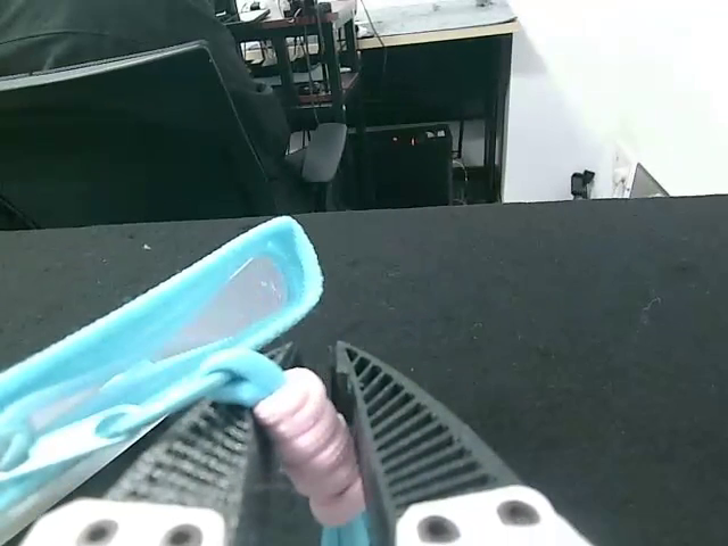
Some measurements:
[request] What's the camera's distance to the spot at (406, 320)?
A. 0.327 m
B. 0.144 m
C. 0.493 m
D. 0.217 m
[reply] A.
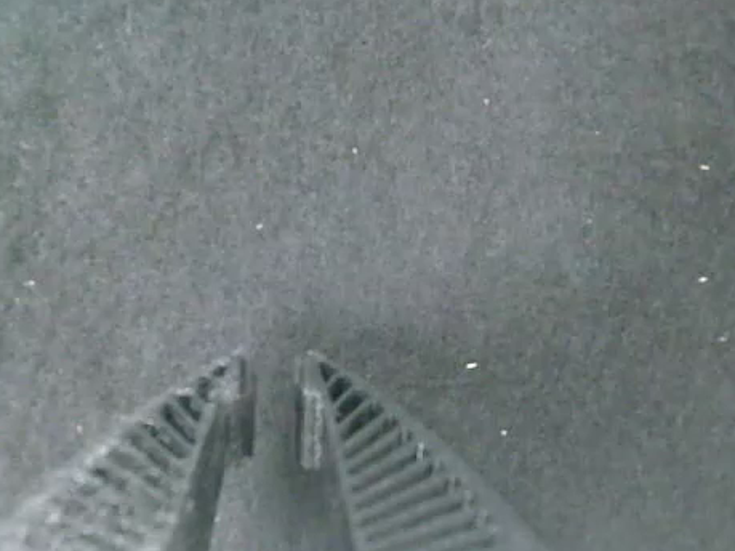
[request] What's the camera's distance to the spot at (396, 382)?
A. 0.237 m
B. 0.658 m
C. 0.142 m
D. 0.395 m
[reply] C.
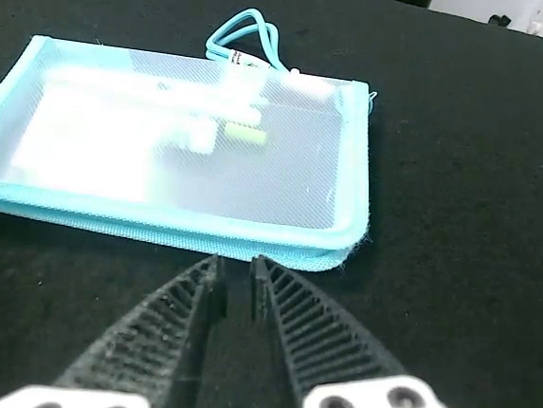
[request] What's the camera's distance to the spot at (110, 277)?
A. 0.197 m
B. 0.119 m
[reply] A.
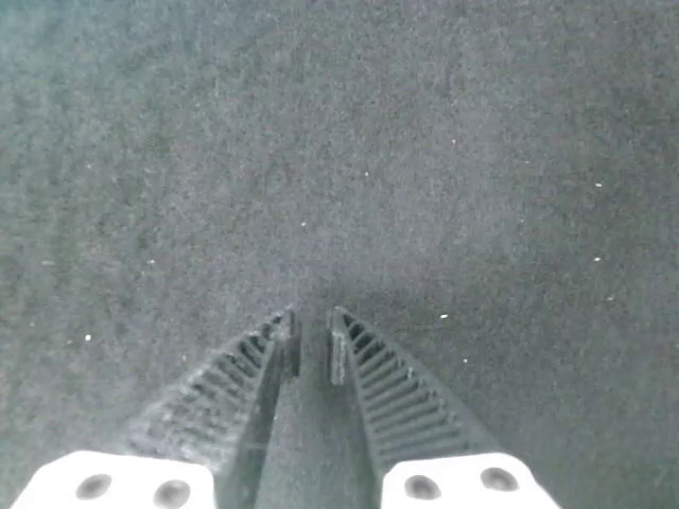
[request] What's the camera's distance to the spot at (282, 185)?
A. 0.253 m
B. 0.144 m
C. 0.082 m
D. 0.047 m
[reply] B.
